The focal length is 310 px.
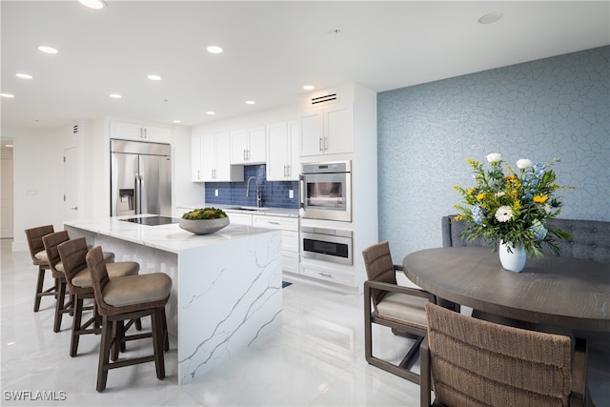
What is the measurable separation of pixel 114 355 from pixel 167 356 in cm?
35

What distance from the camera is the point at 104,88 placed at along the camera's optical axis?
3801mm

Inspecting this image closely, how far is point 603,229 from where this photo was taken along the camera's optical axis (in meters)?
2.56

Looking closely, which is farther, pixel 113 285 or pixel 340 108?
pixel 340 108

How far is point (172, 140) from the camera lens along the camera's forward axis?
6016 mm

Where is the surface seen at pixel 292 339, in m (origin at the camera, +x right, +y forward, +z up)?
(-0.11, 2.62, -1.14)

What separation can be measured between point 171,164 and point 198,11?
4.25 meters

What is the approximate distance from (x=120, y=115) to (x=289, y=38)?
12.8 ft

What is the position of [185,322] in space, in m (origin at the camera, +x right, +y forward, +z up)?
(-0.78, 2.05, -0.78)

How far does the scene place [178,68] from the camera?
3.19m

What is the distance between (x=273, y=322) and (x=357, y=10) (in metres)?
2.55

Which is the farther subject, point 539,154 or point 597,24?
point 539,154

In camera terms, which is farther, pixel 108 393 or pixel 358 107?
pixel 358 107

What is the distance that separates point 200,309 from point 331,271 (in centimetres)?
206

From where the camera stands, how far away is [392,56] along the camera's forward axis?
296 centimetres

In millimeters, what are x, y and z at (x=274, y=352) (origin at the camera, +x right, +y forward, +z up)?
(-233, 2432, -1154)

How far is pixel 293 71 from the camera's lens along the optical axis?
10.9ft

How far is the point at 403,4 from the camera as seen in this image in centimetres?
211

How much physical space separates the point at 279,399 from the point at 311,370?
36 cm

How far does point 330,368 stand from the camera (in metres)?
2.21

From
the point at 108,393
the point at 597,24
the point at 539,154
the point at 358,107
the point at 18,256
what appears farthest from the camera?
the point at 18,256

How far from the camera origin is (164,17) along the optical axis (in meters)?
2.25

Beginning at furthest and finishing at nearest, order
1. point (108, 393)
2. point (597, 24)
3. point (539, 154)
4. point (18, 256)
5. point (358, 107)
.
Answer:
1. point (18, 256)
2. point (358, 107)
3. point (539, 154)
4. point (597, 24)
5. point (108, 393)
